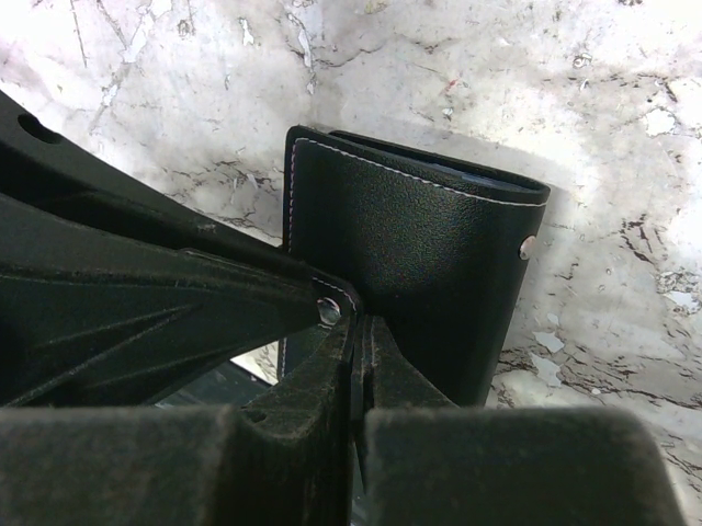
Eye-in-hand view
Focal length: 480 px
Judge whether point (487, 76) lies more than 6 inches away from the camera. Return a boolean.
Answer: false
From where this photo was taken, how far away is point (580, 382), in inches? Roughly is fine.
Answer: around 5 inches
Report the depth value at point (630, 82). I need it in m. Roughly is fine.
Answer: around 0.10 metres
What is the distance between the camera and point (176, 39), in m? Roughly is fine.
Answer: around 0.18 metres
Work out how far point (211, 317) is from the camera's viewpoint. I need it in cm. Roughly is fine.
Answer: around 13 centimetres
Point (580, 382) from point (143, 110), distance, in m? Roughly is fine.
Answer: around 0.20 metres
